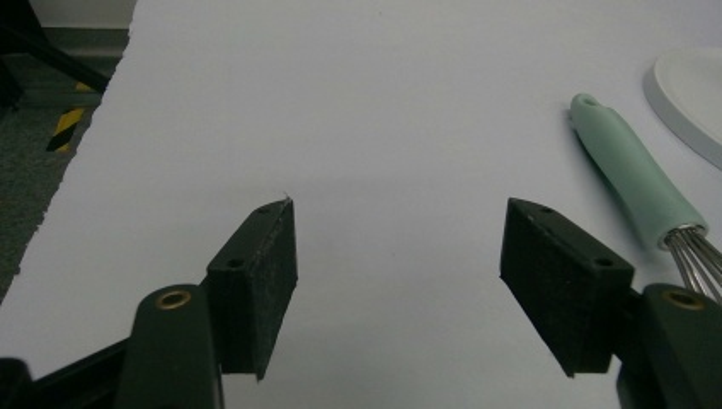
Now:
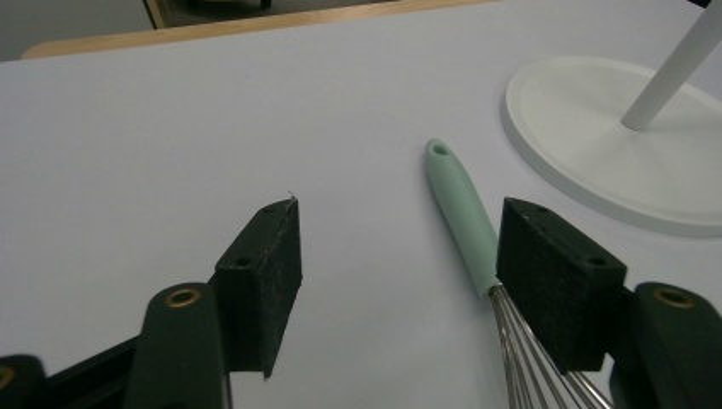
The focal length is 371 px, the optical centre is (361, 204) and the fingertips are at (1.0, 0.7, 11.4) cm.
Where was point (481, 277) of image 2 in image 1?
[654, 221]
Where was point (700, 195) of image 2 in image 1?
out of view
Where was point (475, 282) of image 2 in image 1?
[642, 230]
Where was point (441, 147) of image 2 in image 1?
[590, 100]
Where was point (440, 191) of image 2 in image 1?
[591, 140]
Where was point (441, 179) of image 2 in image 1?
[595, 127]
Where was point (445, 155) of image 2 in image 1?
[596, 106]
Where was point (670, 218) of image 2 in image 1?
out of view
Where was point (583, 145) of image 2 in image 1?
out of view
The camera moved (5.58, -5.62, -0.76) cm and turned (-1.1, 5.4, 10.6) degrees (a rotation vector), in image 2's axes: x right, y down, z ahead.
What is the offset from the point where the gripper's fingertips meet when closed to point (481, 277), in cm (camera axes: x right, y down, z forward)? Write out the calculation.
Same point in image 1: (654, 221)
Lens distortion: small
Corrected for the turn = (654, 221) rotated by (1.1, -5.4, -10.6) degrees = (599, 165)
Shift in x = 599 - 481 = 118 px
Pixels from centre = 599 - 361 = 238 px
Depth = (focal length · move right - pixels from centre · move ahead) / shift = (371 · 5.58 - 238 · (-0.76)) / 118 = (2070.18 - (-180.88)) / 118 = 2251.06 / 118 = 19.1 cm
Right of the camera = (x - centre x) · depth / focal length = (481 - 361) · 19.1 / 371 = 6.2 cm
Down from the camera = (y - centre y) · depth / focal length = (277 - 204) · 19.1 / 371 = 3.8 cm
From the fingertips = (right, down, depth) - fingertips = (6.2, 3.8, 19.1) - (1.0, 0.7, 11.4) = (5.2, 3.1, 7.7) cm
Between the fingers? no
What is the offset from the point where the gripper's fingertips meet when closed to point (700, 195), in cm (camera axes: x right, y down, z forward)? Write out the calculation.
Same point in image 1: out of view, so can't triangulate
Depth by eye ≈ 25.6 cm
Right of the camera ≈ 23.7 cm
Down from the camera ≈ -0.7 cm
From the fingertips = (right, down, depth) - fingertips = (23.7, -0.7, 25.6) - (1.0, 0.7, 11.4) = (22.7, -1.4, 14.2) cm
Between the fingers? no
